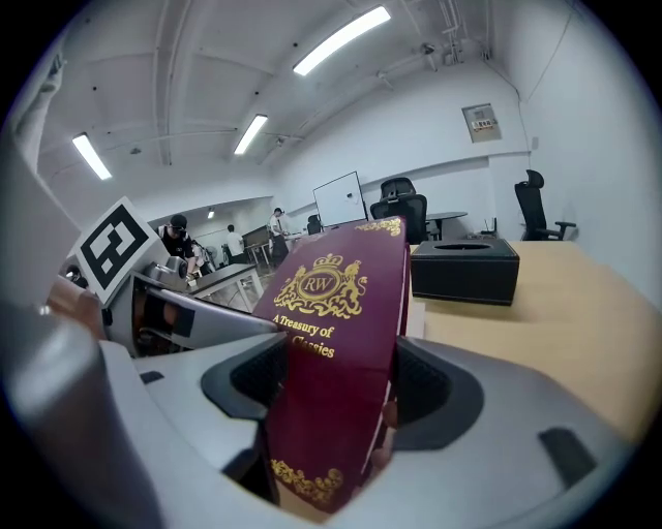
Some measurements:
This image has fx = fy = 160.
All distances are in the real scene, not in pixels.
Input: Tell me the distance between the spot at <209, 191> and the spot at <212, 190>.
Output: roughly 0.3 feet
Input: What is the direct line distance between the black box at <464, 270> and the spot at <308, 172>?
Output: 12.8 feet or so.
